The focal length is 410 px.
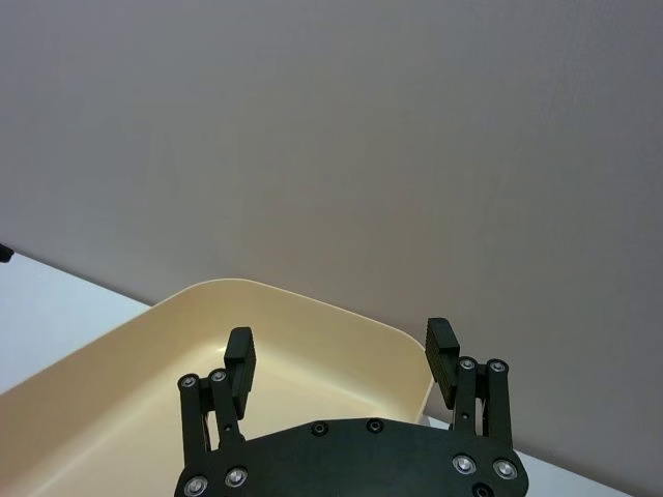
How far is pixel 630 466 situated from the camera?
0.31 meters

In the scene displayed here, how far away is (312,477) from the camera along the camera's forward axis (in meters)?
0.11

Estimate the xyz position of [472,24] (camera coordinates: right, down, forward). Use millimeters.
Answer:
(81, -131, 235)

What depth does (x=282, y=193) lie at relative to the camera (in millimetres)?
343

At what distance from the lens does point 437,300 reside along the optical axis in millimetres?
323

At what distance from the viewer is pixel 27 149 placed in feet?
1.51

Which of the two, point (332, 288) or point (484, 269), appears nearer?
point (484, 269)

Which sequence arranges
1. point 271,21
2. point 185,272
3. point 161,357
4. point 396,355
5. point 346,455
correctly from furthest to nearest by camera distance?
point 185,272 > point 161,357 > point 396,355 > point 271,21 > point 346,455

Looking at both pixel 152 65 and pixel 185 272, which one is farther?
pixel 185 272

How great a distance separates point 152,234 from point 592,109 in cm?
40.6

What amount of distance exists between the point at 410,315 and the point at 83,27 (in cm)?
38.0

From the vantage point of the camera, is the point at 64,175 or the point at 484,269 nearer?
the point at 484,269

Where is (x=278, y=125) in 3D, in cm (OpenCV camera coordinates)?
(-4.3, -9.6, 31.8)

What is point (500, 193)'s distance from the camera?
26.9cm

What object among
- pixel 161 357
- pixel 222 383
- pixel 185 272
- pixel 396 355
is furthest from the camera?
pixel 185 272

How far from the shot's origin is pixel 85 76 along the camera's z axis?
37.9 centimetres

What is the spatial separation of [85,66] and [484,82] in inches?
13.90

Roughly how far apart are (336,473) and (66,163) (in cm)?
47.3

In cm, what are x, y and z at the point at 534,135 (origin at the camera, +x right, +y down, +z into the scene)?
(12.2, -6.9, 24.6)

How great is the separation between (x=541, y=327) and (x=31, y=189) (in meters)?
0.57

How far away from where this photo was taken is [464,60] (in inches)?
9.64

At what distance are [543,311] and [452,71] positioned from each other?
176mm

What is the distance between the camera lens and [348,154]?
0.30 meters
